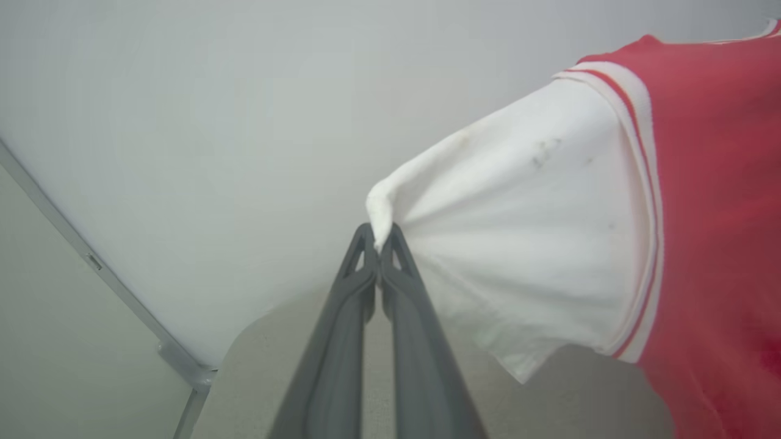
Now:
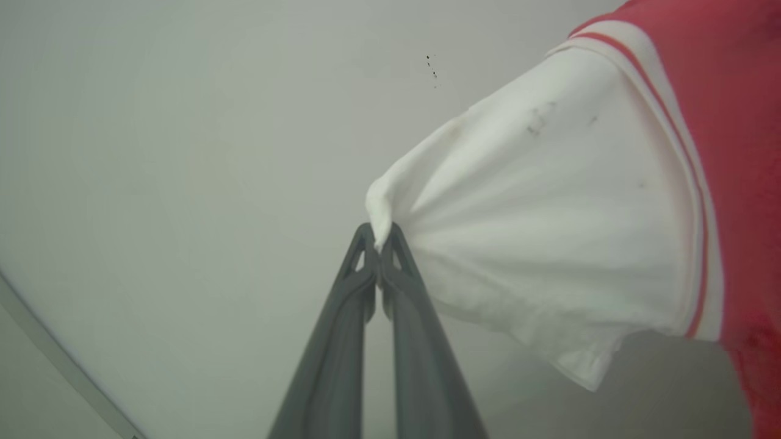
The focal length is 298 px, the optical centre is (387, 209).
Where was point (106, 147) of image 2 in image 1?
out of view
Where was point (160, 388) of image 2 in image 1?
[119, 223]
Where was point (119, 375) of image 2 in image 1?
[78, 208]
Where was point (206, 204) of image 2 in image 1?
[168, 44]
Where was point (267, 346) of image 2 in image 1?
[222, 196]
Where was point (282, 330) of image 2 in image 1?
[237, 183]
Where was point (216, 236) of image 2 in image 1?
[177, 79]
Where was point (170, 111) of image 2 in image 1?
out of view
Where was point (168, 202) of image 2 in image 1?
[129, 35]
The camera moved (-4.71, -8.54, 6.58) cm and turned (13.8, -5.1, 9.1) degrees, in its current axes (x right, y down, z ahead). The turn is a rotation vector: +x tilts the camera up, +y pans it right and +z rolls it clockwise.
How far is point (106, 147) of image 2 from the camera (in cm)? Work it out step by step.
Same point in image 1: out of view, so can't triangulate
Depth by eye ≈ 46.6 cm
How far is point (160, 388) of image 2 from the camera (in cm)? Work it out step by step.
Same point in image 1: (119, 223)
Lens distortion: too large to triangulate
Depth by eye ≈ 56.1 cm
